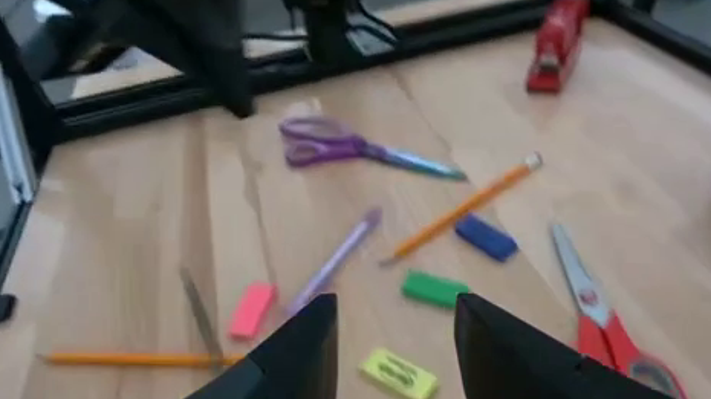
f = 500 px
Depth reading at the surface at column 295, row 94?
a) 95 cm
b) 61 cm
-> b)
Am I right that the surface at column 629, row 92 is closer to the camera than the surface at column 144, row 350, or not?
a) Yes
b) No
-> b)
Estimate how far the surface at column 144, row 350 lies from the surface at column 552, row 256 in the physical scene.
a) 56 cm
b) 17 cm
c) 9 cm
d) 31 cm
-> d)
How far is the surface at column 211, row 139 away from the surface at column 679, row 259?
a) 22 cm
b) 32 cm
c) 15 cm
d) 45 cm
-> d)
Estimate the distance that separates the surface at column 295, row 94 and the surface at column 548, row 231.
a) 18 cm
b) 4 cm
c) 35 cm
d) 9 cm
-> c)
